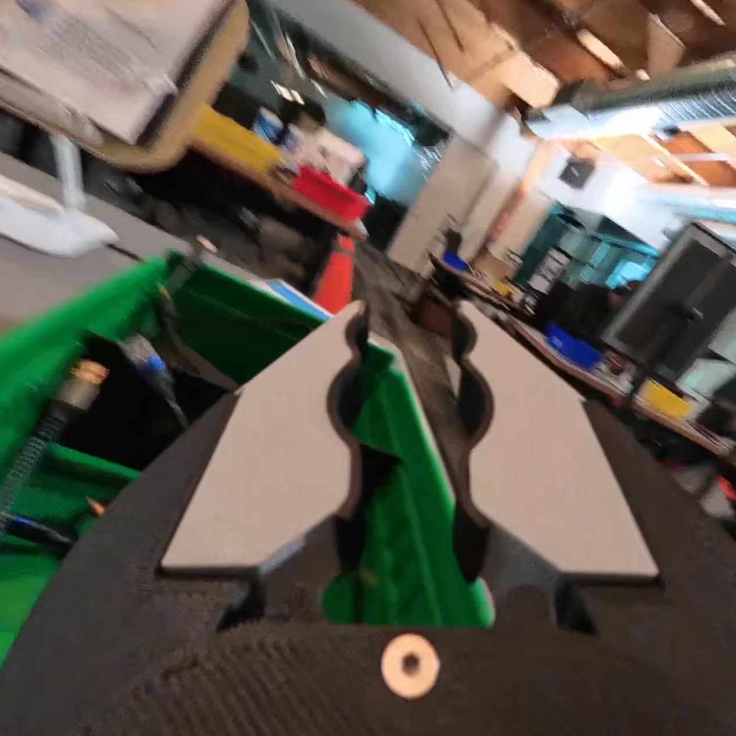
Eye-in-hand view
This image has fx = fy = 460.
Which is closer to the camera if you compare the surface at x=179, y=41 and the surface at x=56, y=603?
The surface at x=56, y=603.
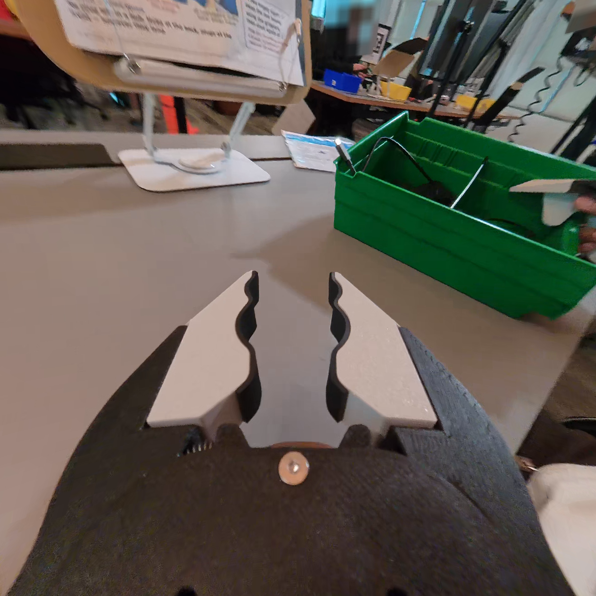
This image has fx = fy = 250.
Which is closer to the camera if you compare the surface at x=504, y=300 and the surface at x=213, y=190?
The surface at x=504, y=300.
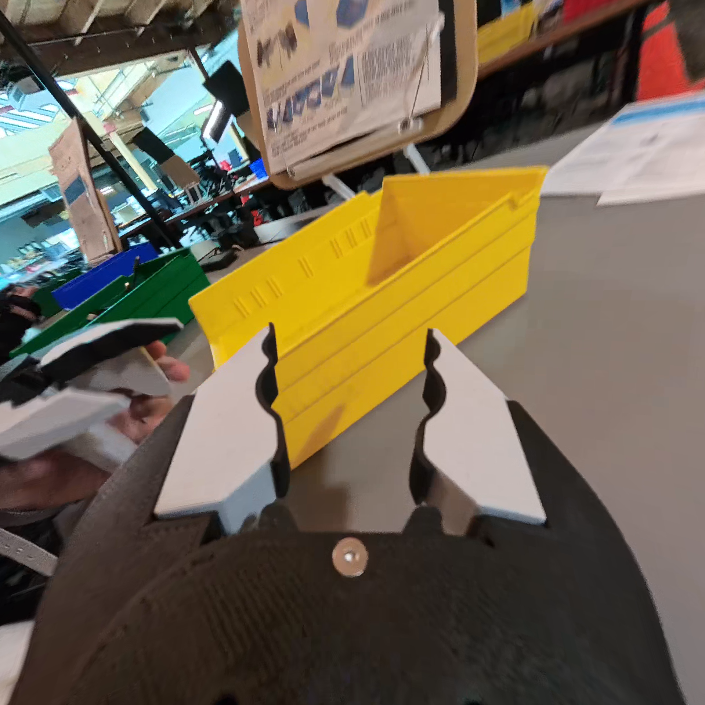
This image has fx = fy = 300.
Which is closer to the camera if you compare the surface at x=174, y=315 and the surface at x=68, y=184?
The surface at x=174, y=315.
